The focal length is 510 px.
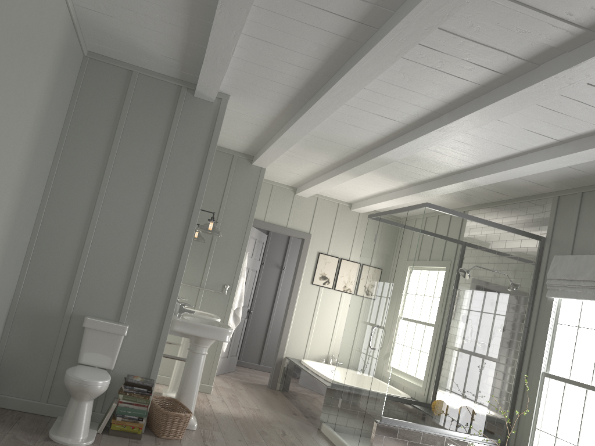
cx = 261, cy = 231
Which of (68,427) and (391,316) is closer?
(68,427)

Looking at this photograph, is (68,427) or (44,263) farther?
(44,263)

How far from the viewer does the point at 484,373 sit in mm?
4508

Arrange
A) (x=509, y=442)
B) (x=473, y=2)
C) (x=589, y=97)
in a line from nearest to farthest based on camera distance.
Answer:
(x=473, y=2)
(x=589, y=97)
(x=509, y=442)

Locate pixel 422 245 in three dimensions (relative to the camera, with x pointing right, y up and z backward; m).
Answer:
(1.39, -0.12, -4.45)

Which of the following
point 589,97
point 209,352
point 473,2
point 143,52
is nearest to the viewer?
point 473,2

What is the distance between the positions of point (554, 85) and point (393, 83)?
949 millimetres

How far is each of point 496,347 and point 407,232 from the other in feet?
4.19

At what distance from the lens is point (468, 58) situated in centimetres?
282

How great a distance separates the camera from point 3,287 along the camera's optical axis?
3.49m

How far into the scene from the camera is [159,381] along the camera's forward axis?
5.71 meters

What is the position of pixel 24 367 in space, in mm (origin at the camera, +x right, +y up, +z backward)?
(-1767, -1014, -3819)

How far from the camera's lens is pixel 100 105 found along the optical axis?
13.3 ft

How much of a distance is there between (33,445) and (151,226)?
67.6 inches

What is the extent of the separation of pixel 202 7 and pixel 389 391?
328 cm

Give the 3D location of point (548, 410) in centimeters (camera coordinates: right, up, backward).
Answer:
(233, -146, -417)

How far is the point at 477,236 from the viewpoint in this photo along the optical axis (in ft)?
15.0

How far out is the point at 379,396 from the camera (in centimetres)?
441

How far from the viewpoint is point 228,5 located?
2.68 m

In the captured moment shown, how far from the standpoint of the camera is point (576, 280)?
4153mm

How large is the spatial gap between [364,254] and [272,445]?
2175 mm

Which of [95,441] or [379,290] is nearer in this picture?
[95,441]

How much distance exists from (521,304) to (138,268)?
338 cm
